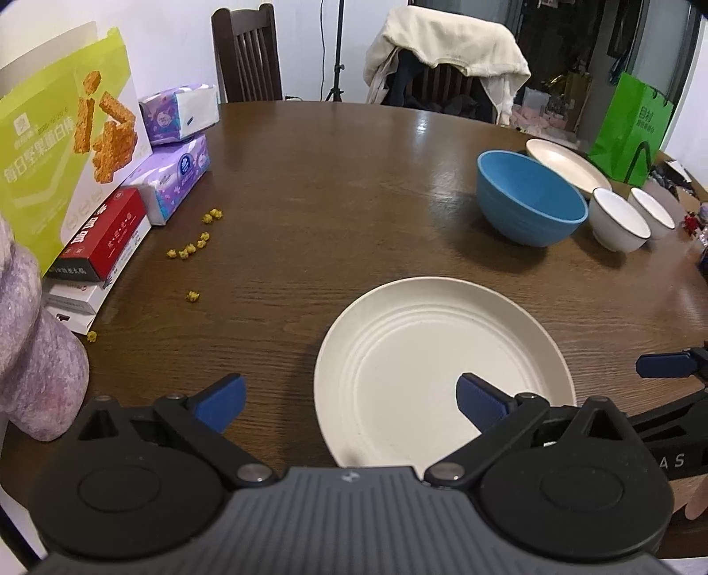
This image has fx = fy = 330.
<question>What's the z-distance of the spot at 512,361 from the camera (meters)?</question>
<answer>0.253 m.</answer>
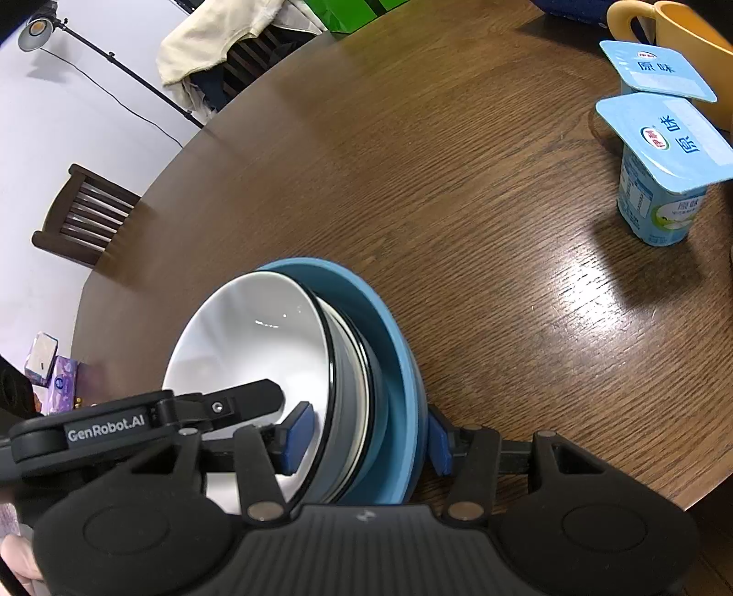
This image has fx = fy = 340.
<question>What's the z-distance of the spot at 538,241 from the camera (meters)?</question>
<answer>0.173 m.</answer>
